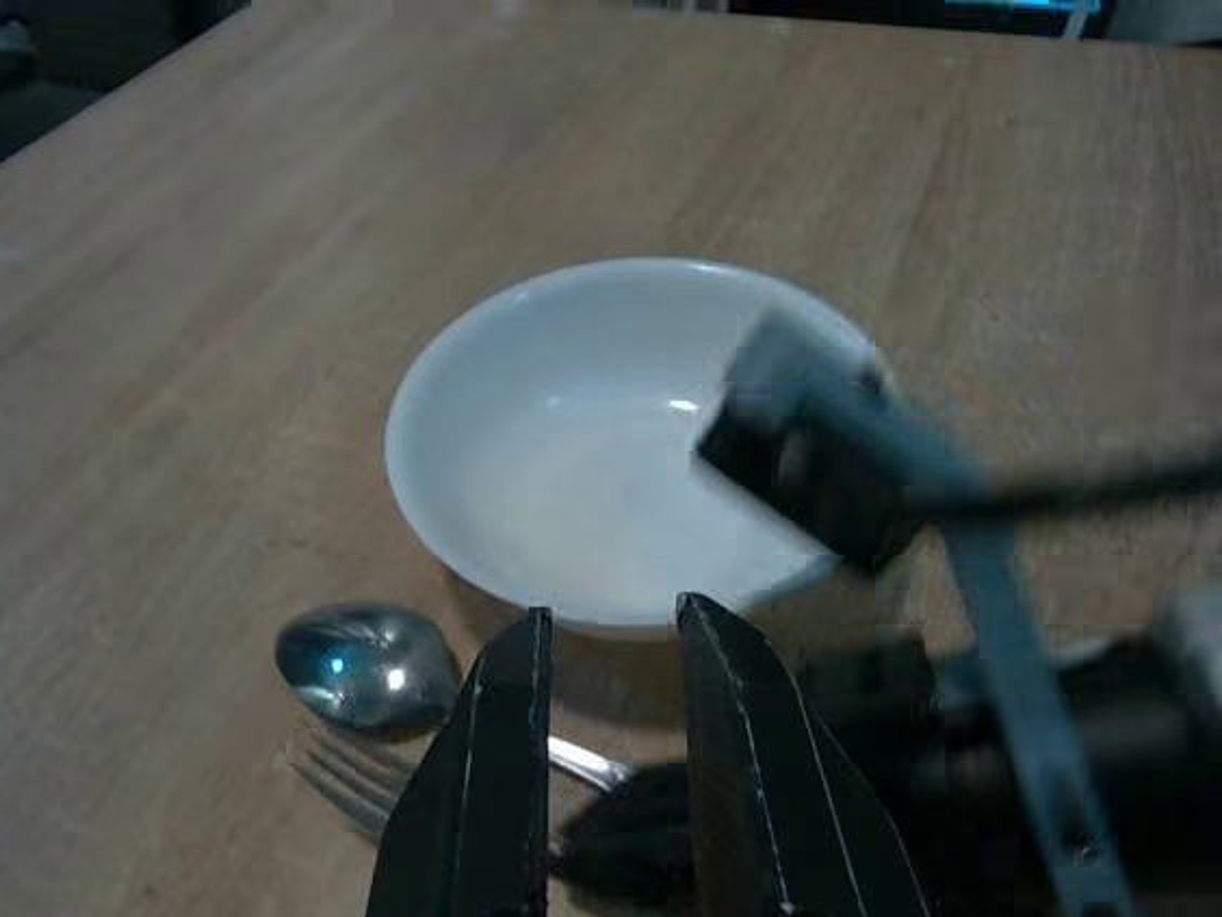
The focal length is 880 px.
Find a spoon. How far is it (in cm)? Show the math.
Pixel: (371, 666)
Opposite edges: (367, 605), (367, 729)
Apparent size = 729 − 605 = 124 px
Physical size ≈ 3.9 cm
Distance from the camera = focal length × physical size ÷ apparent size = 880 × 3.9 ÷ 124 = 27.7 cm
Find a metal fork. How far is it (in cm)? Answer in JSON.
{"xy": [352, 770], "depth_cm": 25.1}
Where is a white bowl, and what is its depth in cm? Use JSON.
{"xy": [551, 417], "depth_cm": 31.7}
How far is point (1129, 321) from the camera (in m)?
0.344
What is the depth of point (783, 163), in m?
0.449
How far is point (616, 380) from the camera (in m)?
0.325
